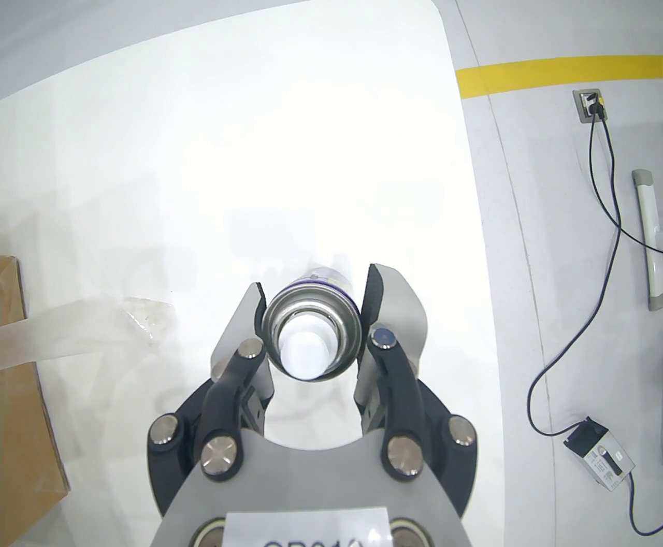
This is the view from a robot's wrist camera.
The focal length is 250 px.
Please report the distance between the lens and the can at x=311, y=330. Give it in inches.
3.4 in
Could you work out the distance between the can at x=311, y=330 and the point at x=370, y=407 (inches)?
1.3 in
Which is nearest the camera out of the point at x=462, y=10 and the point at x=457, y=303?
the point at x=457, y=303
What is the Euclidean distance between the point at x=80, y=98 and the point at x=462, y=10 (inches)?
49.6 in
